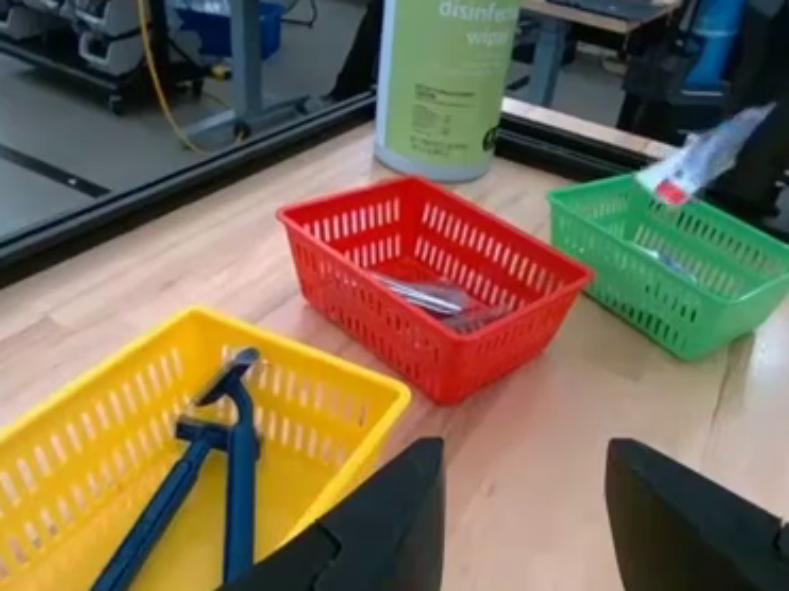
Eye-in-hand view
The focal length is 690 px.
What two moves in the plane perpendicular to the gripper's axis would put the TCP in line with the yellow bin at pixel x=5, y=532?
left: 17.3 cm and down: 8.5 cm

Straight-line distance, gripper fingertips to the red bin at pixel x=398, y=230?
37.1 cm

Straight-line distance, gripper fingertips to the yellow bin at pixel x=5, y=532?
22.1 cm

